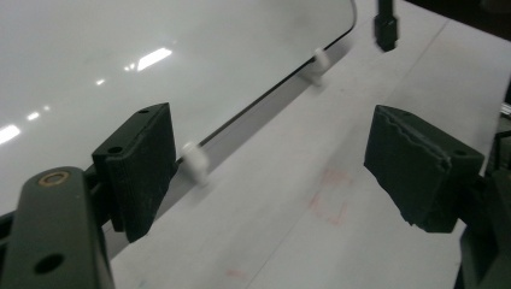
Input: Estimate how far from the lens the white clip at (195, 159) is.
a: 18 centimeters
b: 12 centimeters
c: 8 centimeters
d: 26 centimeters
Output: a
Input: Does a 4 centimeters opening suffice to grasp the white clip at (195, 159) across its width?
a: Yes
b: No
Output: a
